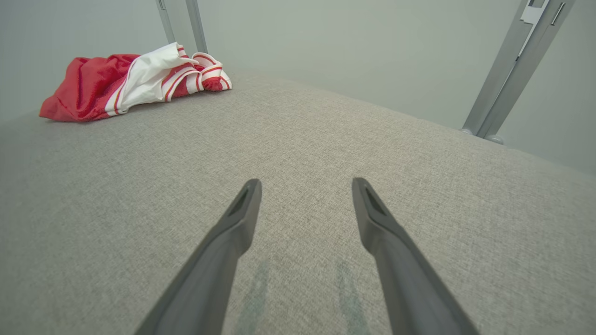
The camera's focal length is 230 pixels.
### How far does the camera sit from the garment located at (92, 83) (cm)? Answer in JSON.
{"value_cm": 27.7}

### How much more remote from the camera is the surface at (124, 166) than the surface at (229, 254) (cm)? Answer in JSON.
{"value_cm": 13.2}

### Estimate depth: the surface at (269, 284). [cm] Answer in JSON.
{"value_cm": 12.6}

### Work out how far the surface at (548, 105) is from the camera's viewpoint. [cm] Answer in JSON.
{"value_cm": 39.8}

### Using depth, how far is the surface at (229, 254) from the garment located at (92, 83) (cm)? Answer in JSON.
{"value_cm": 33.7}

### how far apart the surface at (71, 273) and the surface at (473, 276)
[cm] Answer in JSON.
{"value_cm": 24.0}

